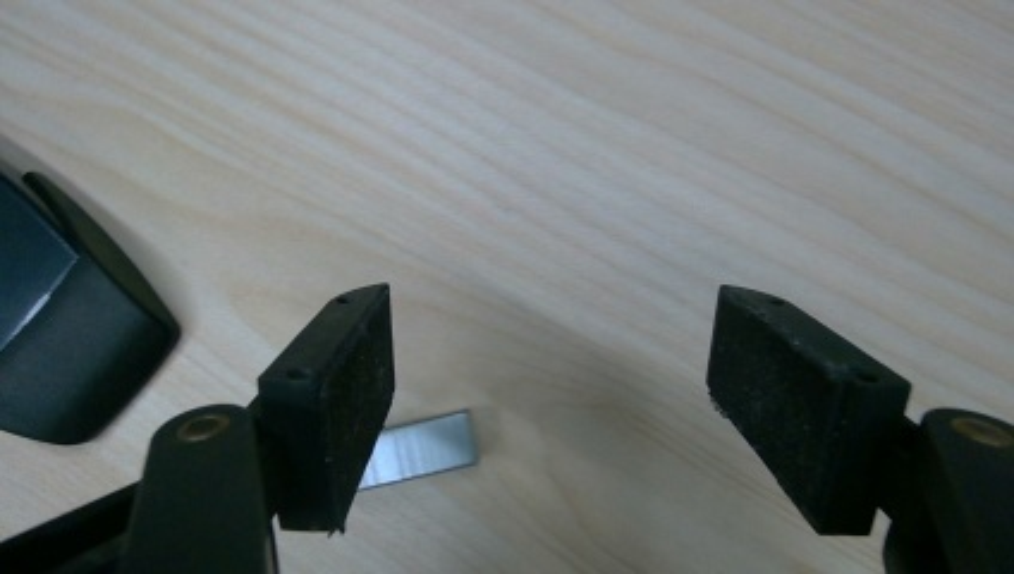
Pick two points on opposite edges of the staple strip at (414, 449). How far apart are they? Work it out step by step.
True size ~ 1.1 cm
Endpoints: (409, 425), (420, 474)
Size in pixels = sqrt((420 - 409)**2 + (474 - 425)**2) = 50 px
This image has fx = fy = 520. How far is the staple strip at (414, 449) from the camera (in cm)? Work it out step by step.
Distance from the camera = focal length * true size / size in pixels = 520 * 1.1 / 50 = 11.4 cm
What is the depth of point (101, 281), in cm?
12.6
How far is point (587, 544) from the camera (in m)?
0.126
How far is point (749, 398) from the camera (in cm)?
8.5
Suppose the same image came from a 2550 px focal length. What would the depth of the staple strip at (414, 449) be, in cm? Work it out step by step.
Distance from the camera = focal length * true size / size in pixels = 2550 * 1.1 / 50 = 56.1 cm
